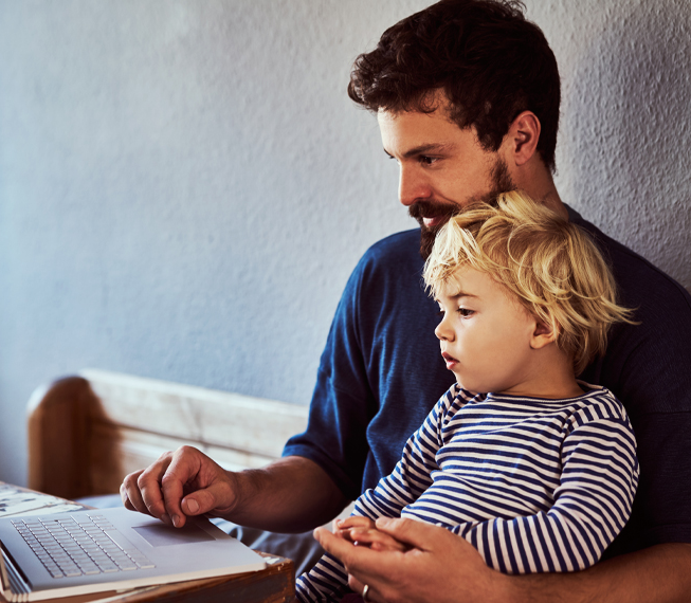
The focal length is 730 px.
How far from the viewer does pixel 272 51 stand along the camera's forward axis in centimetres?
178

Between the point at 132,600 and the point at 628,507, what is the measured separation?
0.57 meters

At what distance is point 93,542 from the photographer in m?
0.89

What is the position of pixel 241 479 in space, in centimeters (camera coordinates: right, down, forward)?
(-17, 29, 118)

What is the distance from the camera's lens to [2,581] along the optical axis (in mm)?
727

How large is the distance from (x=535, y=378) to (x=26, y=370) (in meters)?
2.01

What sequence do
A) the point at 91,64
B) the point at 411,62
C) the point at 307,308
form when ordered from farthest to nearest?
the point at 91,64, the point at 307,308, the point at 411,62

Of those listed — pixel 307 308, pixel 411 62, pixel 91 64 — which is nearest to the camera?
pixel 411 62

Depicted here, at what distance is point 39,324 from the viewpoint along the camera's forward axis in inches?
95.6

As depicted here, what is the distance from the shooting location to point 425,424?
3.57ft

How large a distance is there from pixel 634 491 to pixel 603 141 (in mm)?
709

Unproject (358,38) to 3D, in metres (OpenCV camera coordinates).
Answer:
(0.03, -0.59, 1.63)

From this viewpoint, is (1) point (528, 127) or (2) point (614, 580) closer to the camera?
(2) point (614, 580)

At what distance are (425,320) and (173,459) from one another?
1.61 feet

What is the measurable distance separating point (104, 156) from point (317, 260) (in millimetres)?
848

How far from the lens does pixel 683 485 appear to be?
98 centimetres

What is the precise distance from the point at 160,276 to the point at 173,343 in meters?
0.19

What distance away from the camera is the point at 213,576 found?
2.59 ft

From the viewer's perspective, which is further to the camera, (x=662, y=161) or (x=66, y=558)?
(x=662, y=161)

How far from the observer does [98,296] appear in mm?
2242

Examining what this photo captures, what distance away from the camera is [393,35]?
1.24m

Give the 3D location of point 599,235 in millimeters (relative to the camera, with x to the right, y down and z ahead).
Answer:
(413, -108, 1188)

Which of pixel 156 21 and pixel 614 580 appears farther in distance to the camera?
pixel 156 21
